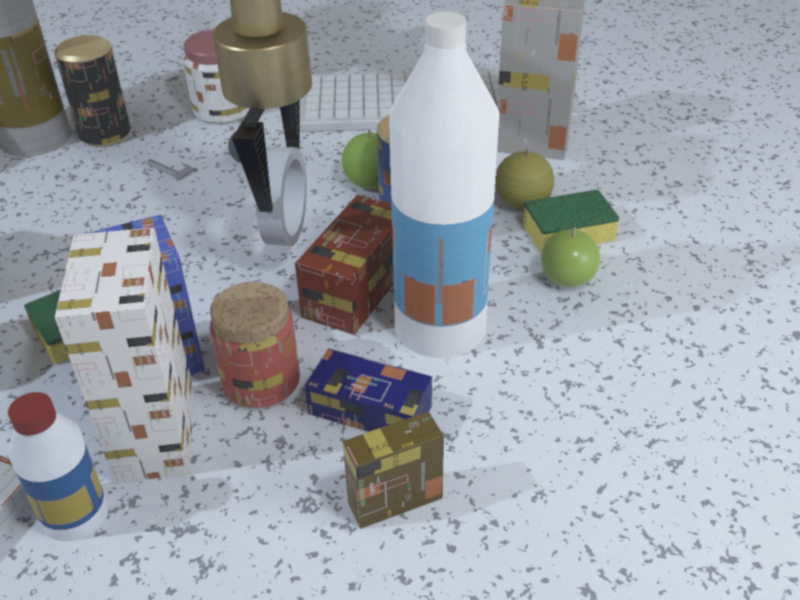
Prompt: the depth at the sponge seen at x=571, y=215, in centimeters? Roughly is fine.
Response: 96 cm

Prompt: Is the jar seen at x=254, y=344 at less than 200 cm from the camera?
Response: Yep

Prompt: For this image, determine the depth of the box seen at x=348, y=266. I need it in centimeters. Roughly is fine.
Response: 84 cm

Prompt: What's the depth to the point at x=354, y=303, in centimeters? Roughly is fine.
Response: 85 cm

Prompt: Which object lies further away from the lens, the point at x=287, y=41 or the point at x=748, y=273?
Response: The point at x=748, y=273

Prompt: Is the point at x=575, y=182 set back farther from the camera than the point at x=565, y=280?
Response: Yep

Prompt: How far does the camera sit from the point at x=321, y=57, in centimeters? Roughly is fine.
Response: 131 cm

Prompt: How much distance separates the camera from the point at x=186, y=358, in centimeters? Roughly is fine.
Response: 82 cm

